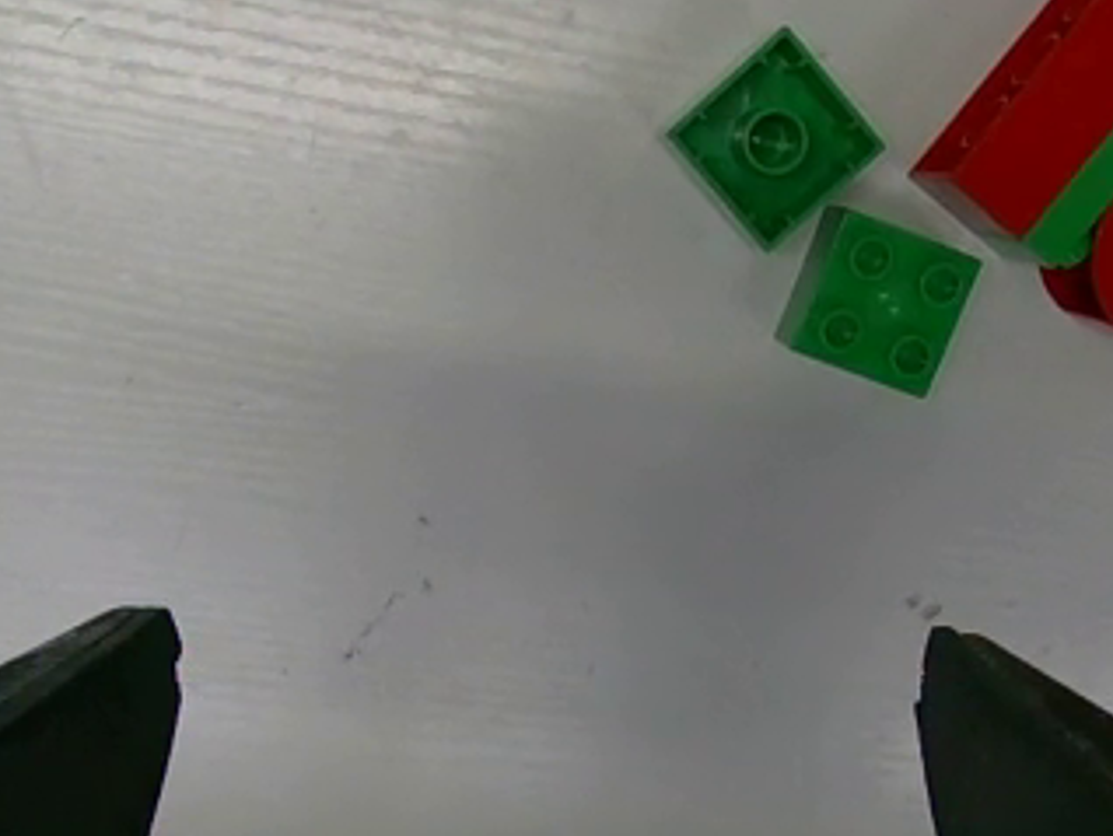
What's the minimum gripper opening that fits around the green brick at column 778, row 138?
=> 3.2 cm
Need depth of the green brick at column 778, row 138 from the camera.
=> 28.1 cm
